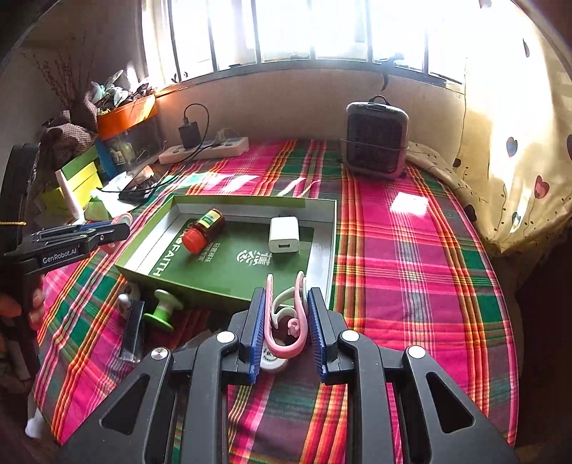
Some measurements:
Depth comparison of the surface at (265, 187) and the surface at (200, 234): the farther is the surface at (265, 187).
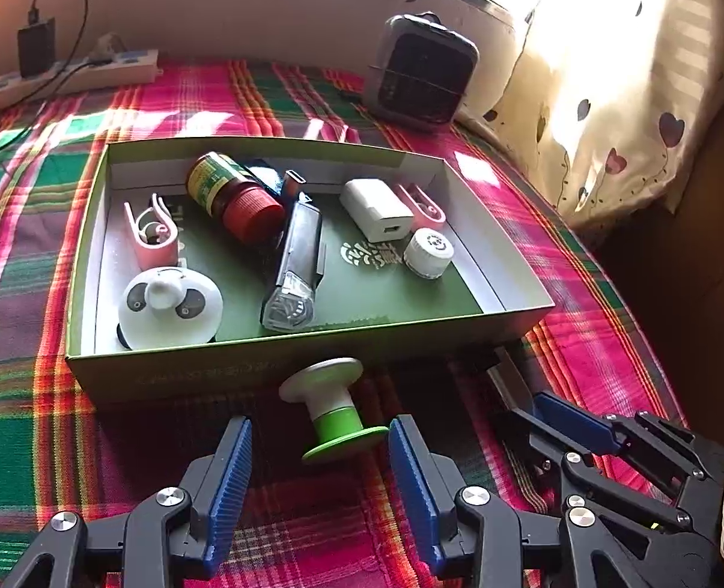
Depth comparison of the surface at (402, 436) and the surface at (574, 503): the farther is the surface at (402, 436).
